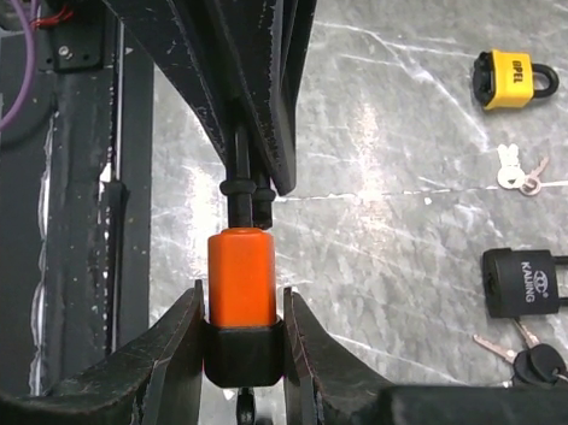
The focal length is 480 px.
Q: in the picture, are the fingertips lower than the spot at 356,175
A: Yes.
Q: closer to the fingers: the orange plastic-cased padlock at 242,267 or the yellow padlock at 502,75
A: The orange plastic-cased padlock.
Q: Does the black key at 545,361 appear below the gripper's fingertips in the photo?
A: Yes.
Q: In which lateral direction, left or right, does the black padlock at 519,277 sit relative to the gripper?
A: Right.
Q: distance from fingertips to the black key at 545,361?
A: 0.332 metres.
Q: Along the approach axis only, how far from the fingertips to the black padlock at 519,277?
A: 0.140 metres.
